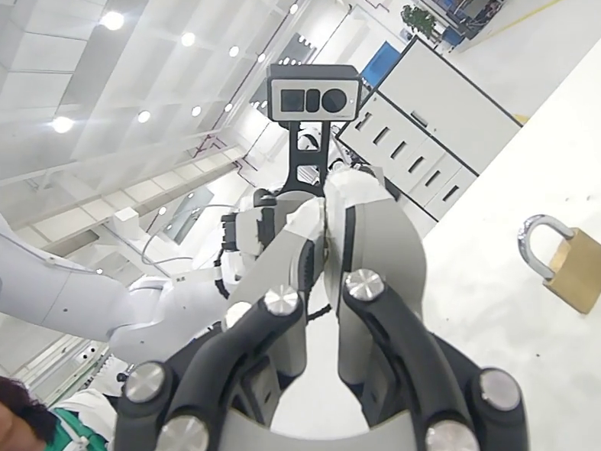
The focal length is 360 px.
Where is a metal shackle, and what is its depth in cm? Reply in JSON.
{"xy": [533, 222], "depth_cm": 23.3}
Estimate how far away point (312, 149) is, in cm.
29.1
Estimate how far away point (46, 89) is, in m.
3.64
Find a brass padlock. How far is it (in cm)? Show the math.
Position in the image: (577, 272)
Edge pixels: (544, 284), (583, 231)
Span in pixels = √((583 - 544)² + (284 - 231)²) = 66 px
Physical span ≈ 4.3 cm
Distance from the camera = focal length × physical span / span in pixels = 360 × 4.3 / 66 = 23.5 cm
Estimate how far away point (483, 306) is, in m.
0.32
